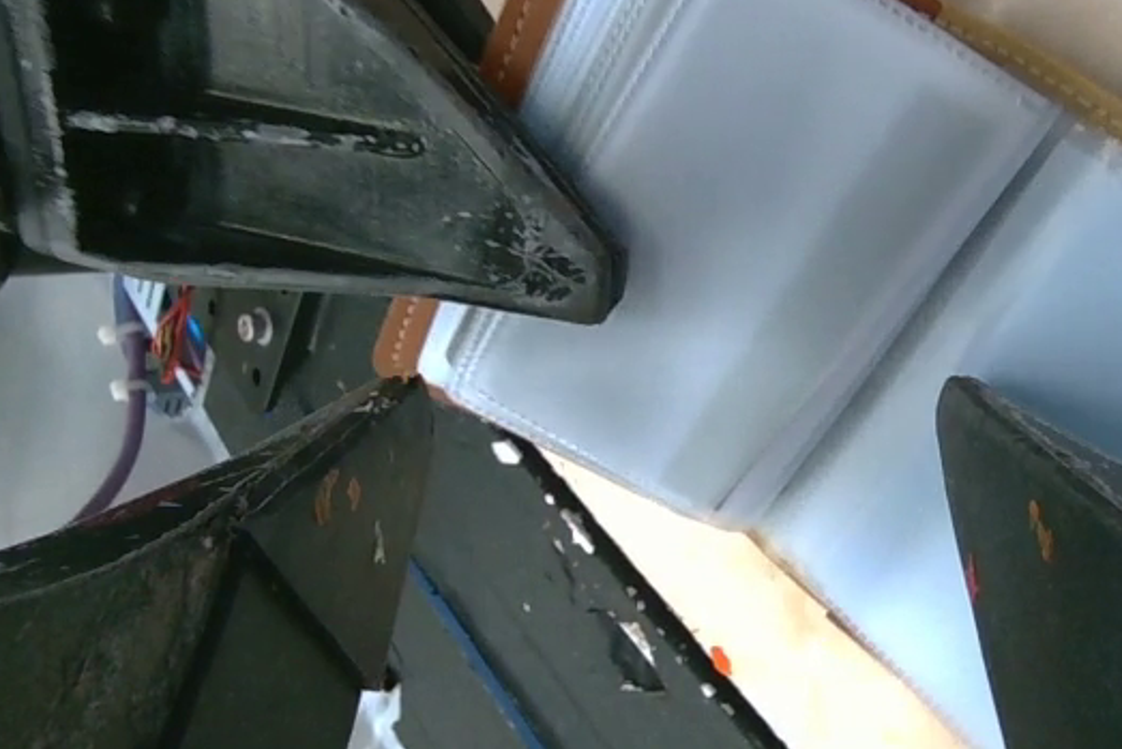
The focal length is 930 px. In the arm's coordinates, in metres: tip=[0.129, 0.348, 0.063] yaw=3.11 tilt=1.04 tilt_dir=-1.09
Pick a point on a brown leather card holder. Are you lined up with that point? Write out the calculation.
Brown leather card holder: at (824, 179)
Where the gripper would land if lowered straight down: (704, 393)
Gap right in the image ≈ 0.024 m
Gap up in the image ≈ 0.034 m
Image right, in the arm's axes = (cos(yaw), sin(yaw)) = (cos(3.11), sin(3.11)) = (-1.000, 0.032)
Image up, in the arm's axes = (-sin(yaw), cos(yaw)) = (-0.032, -1.000)
Move = gap right * image right + gap up * image up = 0.024 * (-1.000, 0.032) + 0.034 * (-0.032, -1.000) = (-0.025, -0.033) m
Goal = tip + move = (0.129, 0.348) + (-0.025, -0.033) = (0.104, 0.315) m
Distance to move = sqrt((-0.025)^2 + (-0.033)^2) = 0.041 m
Lined up (within 0.02 m)? 0.041 >= 0.02, so no
